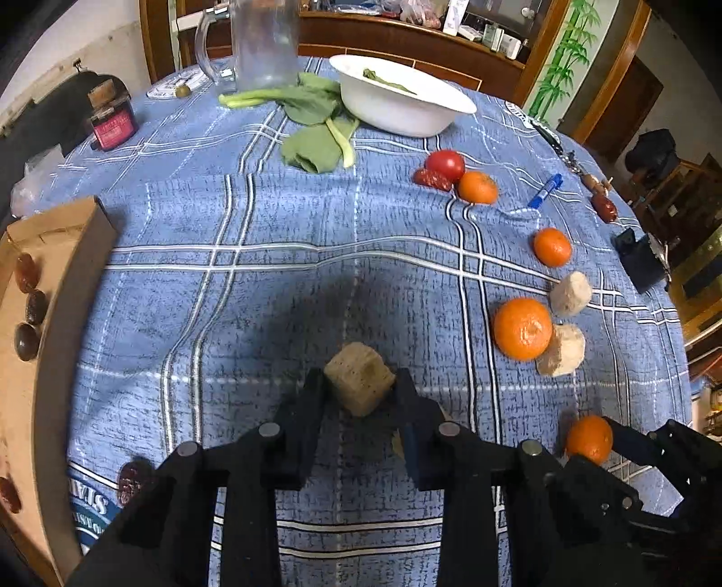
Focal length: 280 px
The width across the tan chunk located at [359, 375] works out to 26 millimetres.
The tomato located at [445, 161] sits 191 millimetres from the camera.
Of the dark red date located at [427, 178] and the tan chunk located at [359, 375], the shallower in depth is the tan chunk.
